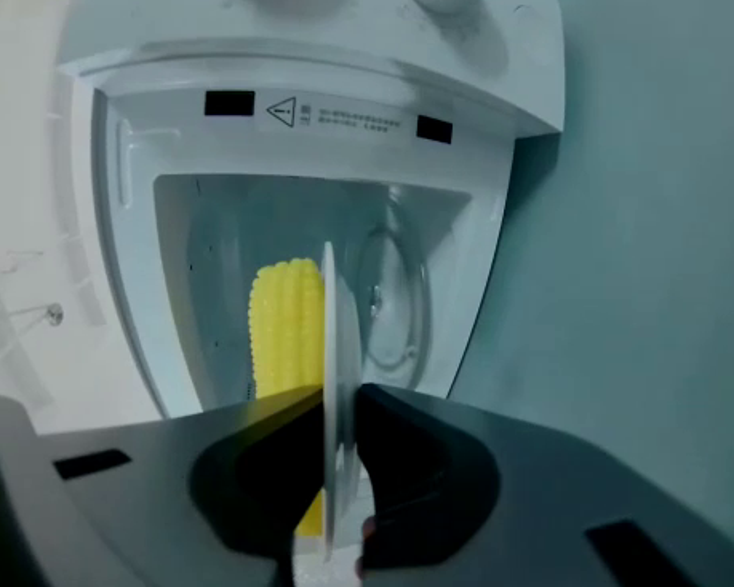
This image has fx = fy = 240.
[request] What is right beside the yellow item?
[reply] A white plate
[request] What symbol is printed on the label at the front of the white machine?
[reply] It has a triangle with an exclamation mark inside.
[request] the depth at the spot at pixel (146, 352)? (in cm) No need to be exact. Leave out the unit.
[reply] 10
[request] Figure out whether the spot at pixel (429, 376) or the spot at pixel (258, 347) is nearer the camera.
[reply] spot at pixel (258, 347)
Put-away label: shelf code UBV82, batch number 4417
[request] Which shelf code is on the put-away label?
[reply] The shelf code is UBV82.
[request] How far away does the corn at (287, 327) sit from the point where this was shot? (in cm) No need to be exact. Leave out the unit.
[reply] 11
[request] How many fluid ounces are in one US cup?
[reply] 8 fluid ounces
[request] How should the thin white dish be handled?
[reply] Grip it firmly but gently by the rim.
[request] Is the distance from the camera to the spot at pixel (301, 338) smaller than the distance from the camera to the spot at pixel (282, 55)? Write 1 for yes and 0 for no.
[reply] 0
